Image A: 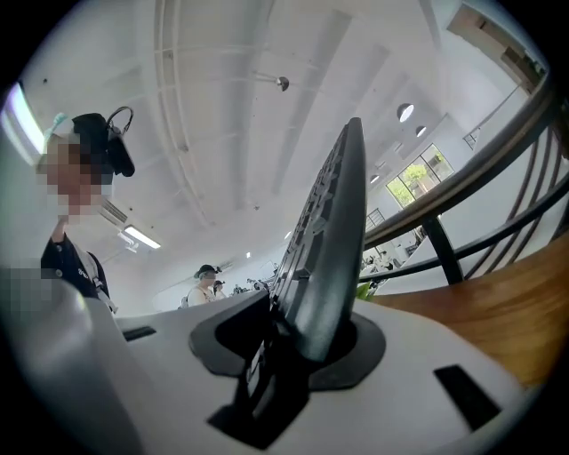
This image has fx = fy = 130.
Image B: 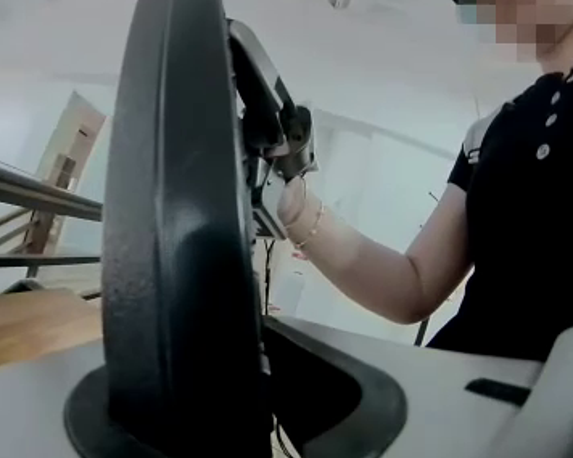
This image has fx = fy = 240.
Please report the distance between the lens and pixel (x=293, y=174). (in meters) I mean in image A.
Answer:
4.26 m
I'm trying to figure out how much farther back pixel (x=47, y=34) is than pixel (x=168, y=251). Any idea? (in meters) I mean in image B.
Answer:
1.49 m
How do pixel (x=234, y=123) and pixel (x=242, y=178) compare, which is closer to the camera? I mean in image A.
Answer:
pixel (x=234, y=123)
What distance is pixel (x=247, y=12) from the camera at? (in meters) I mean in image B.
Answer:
1.86 m
